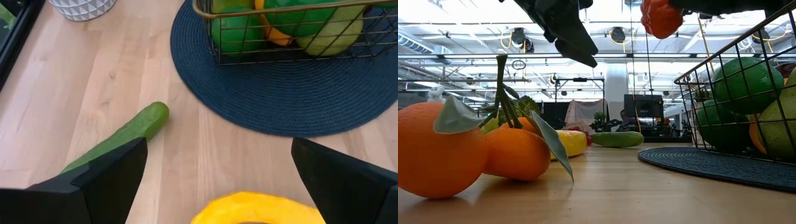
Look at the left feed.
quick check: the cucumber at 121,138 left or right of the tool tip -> left
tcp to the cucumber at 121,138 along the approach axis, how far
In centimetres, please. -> 12.8
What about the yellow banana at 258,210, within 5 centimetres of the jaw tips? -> no
